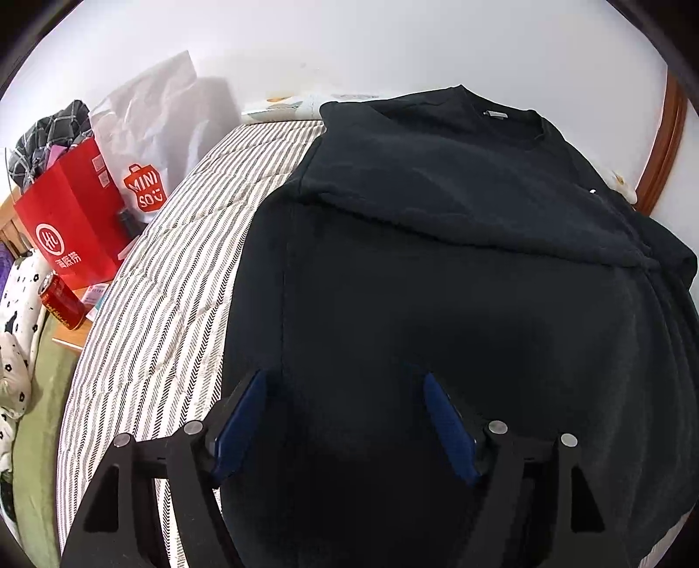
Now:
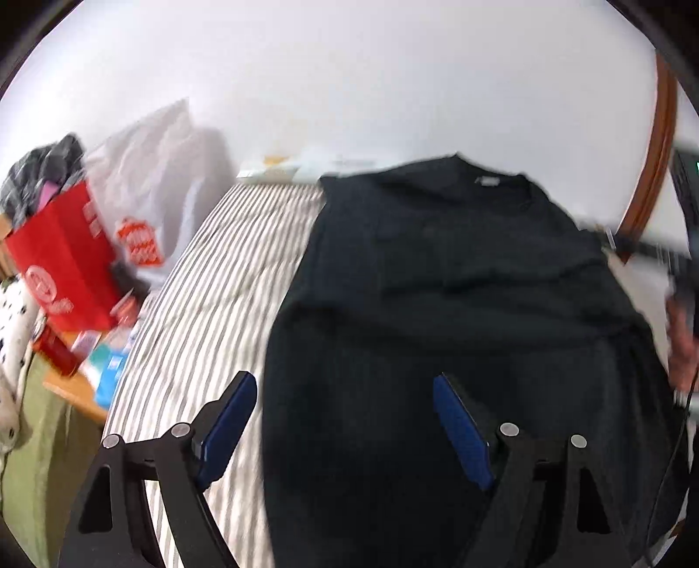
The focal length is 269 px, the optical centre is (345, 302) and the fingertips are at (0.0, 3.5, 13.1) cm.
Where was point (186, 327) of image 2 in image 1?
[179, 233]
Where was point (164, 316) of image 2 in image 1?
[157, 231]
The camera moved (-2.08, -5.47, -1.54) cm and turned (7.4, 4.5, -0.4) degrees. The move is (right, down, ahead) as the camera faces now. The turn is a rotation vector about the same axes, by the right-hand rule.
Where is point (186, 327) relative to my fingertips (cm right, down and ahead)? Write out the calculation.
In image 1: (179, 233)
Lens distortion: too large to triangulate
Depth ~ 19.7 cm
Right of the camera ~ -13.3 cm
Down from the camera ~ 2.0 cm
Offset = (right, down, depth) - fingertips = (-13.3, 2.0, 19.7) - (0.0, 3.5, 13.1) = (-13.3, -1.5, 6.6) cm
Is that point where the fingertips would close? no
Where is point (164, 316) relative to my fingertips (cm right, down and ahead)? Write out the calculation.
In image 1: (157, 231)
Lens distortion: too large to triangulate
Depth ~ 20.1 cm
Right of the camera ~ -16.1 cm
Down from the camera ~ 1.2 cm
Offset = (right, down, depth) - fingertips = (-16.1, 1.2, 20.1) - (0.0, 3.5, 13.1) = (-16.1, -2.3, 7.0) cm
Is that point where the fingertips would close? no
